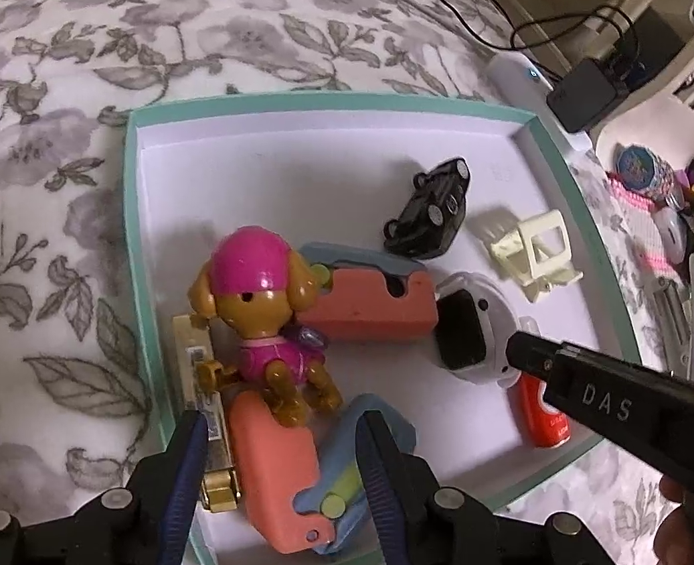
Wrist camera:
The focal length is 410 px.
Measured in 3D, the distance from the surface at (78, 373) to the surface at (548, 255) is 276 millimetres.
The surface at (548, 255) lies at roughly 248 millimetres from the camera.
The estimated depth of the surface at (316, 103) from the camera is 222 millimetres.
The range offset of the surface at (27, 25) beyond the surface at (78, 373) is 57 millimetres.
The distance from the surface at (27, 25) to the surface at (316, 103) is 257 millimetres.
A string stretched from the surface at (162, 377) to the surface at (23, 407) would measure 76 millimetres.
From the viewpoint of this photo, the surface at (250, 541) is 150 millimetres away.
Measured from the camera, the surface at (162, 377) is 143 millimetres away.
